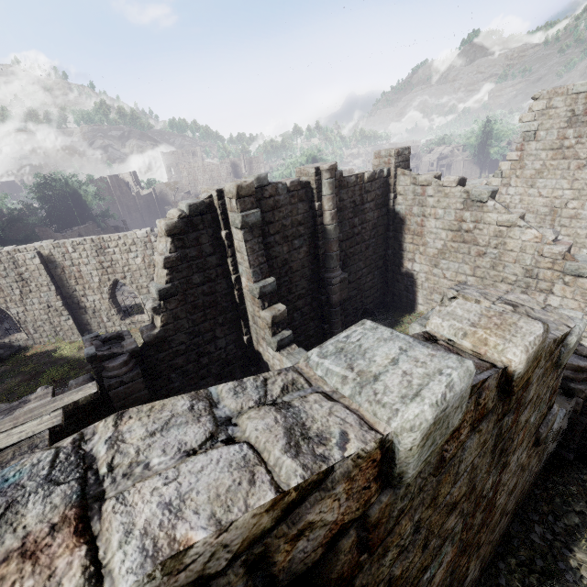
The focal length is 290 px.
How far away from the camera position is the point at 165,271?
9656 mm

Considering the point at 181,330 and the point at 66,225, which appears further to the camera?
the point at 66,225

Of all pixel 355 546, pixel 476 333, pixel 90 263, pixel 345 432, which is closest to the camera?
pixel 345 432

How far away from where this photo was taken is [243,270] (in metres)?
10.6

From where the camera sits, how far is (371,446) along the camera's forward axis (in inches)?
46.9

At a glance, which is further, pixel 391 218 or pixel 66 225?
pixel 66 225

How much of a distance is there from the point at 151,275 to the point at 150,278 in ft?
0.70

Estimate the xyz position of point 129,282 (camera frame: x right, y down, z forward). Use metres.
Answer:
(-10.61, -0.74, 19.02)

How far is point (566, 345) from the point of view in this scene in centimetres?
361

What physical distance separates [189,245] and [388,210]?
34.3ft

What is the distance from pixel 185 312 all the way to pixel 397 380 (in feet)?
32.7

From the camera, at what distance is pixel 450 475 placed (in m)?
2.12

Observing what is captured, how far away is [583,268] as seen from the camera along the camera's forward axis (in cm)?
1011

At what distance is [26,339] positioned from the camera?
2016 cm

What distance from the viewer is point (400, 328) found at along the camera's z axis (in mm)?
15258

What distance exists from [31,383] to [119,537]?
2082 centimetres

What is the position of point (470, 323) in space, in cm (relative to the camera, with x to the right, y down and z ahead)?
(156, 26, 259)

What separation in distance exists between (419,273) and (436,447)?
49.8ft

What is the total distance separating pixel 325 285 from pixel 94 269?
14.8 m

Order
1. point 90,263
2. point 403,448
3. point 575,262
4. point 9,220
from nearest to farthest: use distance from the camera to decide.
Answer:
point 403,448 → point 575,262 → point 90,263 → point 9,220

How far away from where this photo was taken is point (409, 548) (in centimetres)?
201

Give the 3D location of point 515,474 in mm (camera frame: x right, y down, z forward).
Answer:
(3440, 2801, 4539)

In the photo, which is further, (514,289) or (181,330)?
(514,289)
